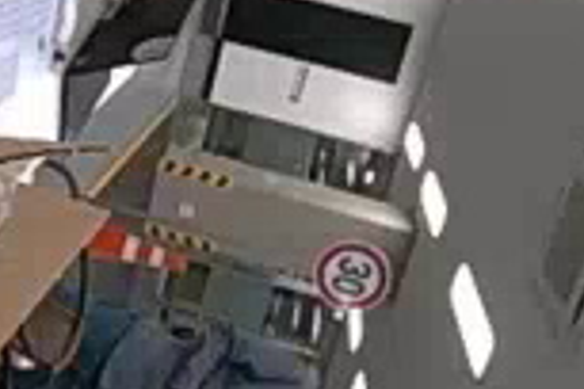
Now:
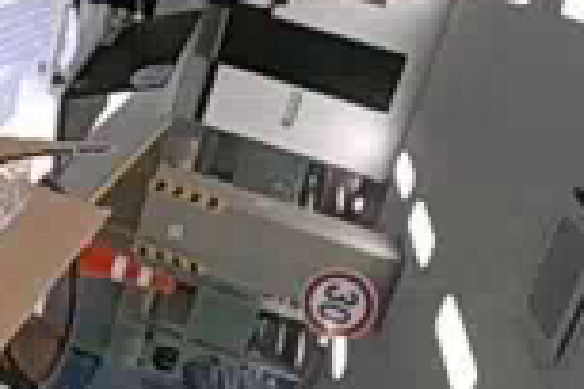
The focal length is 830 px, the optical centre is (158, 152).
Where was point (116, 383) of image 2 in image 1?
[132, 364]
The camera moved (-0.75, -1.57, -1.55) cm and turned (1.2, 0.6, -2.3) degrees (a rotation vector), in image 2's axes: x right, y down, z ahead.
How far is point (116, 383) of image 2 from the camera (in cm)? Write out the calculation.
Same point in image 1: (132, 364)
Lens distortion: small
With the camera's turn undone = (132, 364) rotated by (-1.2, -0.6, 2.3) degrees = (114, 381)
Disparity in x = 114 − 116 = -2 px, too small to triangulate
Estimated depth ≈ 250.6 cm
